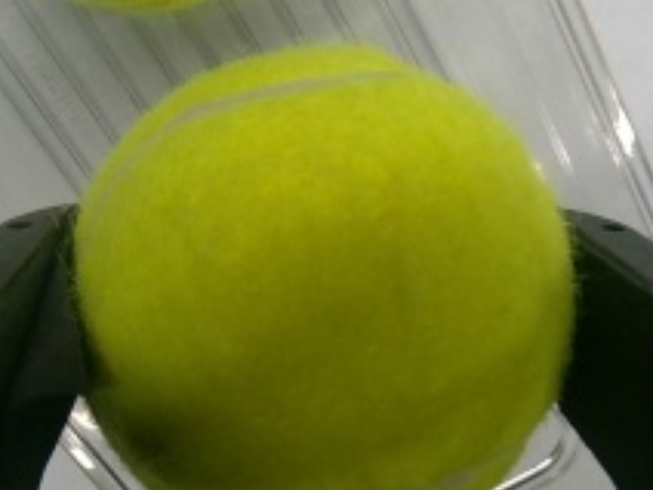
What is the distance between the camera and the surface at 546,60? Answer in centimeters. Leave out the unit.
16.9

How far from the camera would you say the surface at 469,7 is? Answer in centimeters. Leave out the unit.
16.3

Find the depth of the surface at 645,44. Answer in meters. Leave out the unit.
0.170

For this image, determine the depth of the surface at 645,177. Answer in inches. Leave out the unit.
7.1

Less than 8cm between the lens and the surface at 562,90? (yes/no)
No.

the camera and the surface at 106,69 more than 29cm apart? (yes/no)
No.

